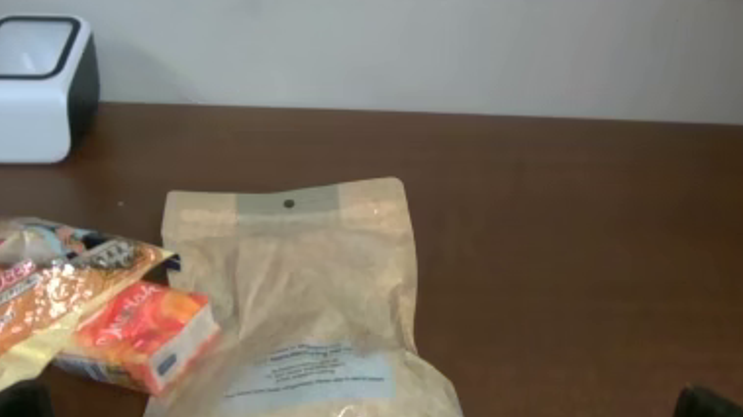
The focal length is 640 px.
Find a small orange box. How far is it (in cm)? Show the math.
Location: (136, 335)
Opposite edges: (100, 380), (188, 291)
Size in pixels = √((188 - 100)² + (380 - 291)²) = 125 px
Real size ≈ 5.7 cm
Depth = focal length · real size / size in pixels = 640 · 5.7 / 125 = 29.2 cm
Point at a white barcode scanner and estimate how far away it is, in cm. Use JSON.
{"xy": [26, 85], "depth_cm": 49.0}
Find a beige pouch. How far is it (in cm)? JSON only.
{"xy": [297, 343], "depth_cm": 29.2}
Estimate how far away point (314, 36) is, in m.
0.60
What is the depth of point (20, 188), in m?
0.48
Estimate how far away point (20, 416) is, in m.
0.09
